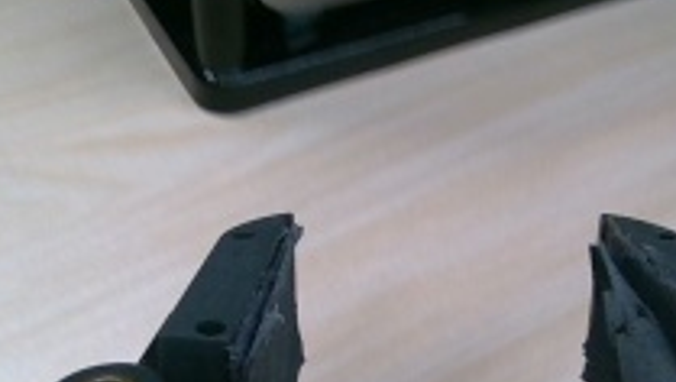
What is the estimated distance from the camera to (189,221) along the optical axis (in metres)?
0.21

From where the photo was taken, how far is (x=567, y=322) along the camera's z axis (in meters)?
0.19

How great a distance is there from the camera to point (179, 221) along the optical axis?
0.686 ft

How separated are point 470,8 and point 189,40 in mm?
108

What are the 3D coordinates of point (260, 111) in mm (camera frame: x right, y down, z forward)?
(-26, -27, 243)

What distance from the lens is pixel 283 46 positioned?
0.810 feet

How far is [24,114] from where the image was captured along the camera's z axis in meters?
0.23

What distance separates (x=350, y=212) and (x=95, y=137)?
0.280ft

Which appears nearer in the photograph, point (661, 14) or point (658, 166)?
point (658, 166)

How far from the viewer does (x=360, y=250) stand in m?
0.20

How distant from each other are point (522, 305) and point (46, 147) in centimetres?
15.3

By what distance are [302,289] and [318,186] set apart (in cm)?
4.0

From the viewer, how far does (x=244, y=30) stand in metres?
0.23

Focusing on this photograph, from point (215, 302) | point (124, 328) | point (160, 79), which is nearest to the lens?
point (215, 302)

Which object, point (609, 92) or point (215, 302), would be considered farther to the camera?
point (609, 92)

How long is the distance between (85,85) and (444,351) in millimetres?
152

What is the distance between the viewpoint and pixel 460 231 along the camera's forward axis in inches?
8.37

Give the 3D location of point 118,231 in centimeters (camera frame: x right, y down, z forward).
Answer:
(-6.2, 1.2, 20.5)

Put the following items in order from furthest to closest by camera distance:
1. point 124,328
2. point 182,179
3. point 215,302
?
point 182,179, point 124,328, point 215,302

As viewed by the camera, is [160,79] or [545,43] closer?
[160,79]

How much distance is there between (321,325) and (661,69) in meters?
0.18

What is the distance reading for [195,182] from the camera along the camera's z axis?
21.9cm

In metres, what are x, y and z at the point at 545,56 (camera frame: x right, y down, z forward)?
(0.082, -0.053, 0.277)
